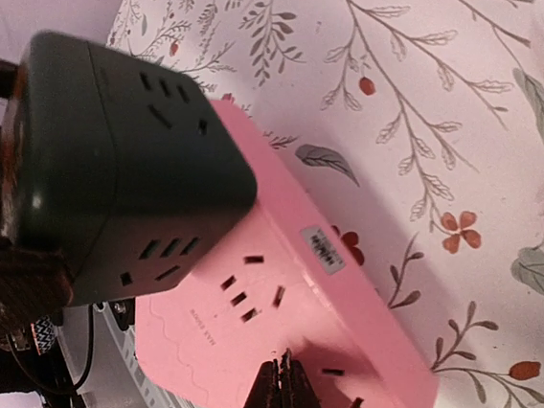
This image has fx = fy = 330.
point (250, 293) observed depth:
3.8 in
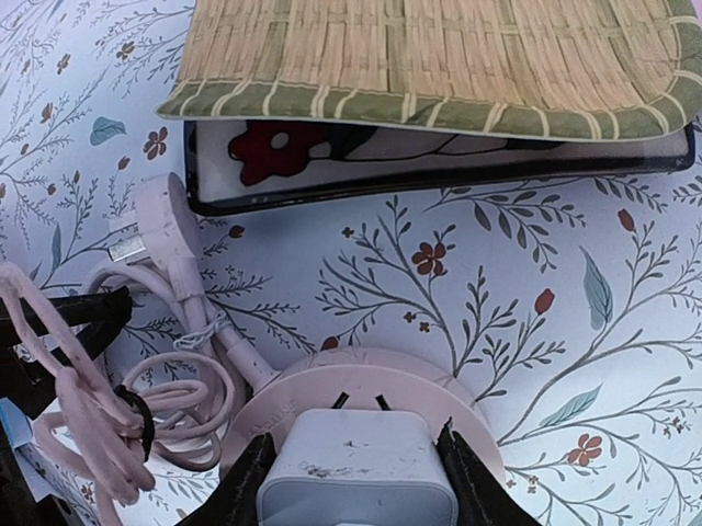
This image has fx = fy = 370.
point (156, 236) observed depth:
4.7 in
